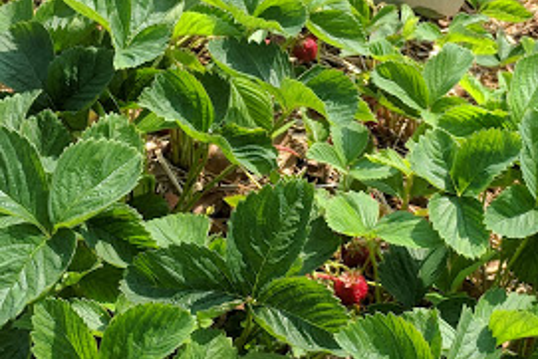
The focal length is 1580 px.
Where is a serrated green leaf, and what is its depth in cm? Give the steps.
Position in the image: (269, 233)
Endpoints: (239, 286), (298, 181)
Apparent size = √((298 − 239)² + (286 − 181)²) = 120 px
Physical size ≈ 7.9 cm
Distance from the camera = focal length × physical size / apparent size = 1580 × 7.9 / 120 = 104.0 cm
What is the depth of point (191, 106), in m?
1.122
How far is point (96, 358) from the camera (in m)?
0.989
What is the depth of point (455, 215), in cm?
108.7
